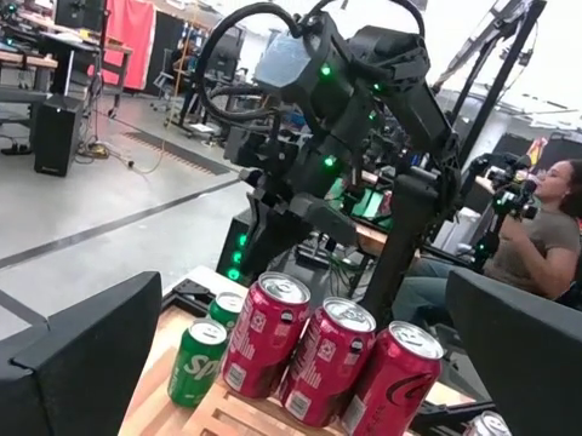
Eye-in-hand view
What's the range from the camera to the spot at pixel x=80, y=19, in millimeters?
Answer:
~3965 mm
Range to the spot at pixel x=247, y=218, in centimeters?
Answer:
~226.5 cm
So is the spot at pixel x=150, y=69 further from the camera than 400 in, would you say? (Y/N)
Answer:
N
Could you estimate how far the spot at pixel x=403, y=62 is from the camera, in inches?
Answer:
~14.4 in
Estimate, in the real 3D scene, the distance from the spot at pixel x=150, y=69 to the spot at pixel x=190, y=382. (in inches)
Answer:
~235.7 in
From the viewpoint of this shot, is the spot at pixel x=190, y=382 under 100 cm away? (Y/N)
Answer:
Y
